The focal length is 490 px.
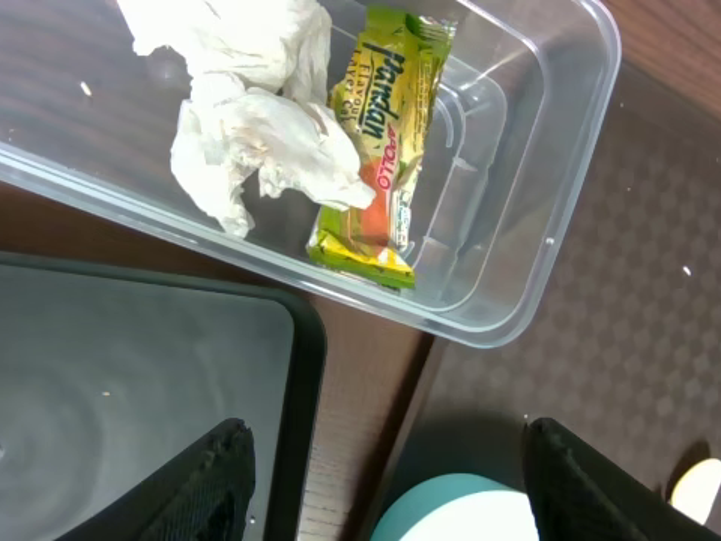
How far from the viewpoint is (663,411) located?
306 mm

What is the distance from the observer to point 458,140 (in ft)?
0.861

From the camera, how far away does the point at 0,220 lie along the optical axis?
8.71 inches

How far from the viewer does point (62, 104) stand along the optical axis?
0.730 ft

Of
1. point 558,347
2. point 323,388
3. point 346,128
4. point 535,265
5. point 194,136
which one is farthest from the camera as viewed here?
point 558,347

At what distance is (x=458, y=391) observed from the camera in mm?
272

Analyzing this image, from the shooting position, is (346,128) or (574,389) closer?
(346,128)

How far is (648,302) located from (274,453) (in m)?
0.243

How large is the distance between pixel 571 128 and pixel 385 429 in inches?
7.00

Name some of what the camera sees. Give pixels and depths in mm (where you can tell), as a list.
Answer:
- clear tub (547, 226)
- green-yellow wrapper (382, 143): 235 mm

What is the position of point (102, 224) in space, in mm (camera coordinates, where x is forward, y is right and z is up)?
(230, -118, 21)

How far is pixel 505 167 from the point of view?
26.0 centimetres

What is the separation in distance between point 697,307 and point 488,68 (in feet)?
0.701

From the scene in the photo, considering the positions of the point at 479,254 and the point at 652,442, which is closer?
the point at 479,254

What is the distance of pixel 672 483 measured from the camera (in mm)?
311

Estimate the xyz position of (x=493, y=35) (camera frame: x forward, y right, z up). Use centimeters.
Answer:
(20.4, 5.7, 10.0)

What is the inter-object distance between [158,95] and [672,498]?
1.276 feet

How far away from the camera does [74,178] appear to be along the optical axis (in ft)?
0.736
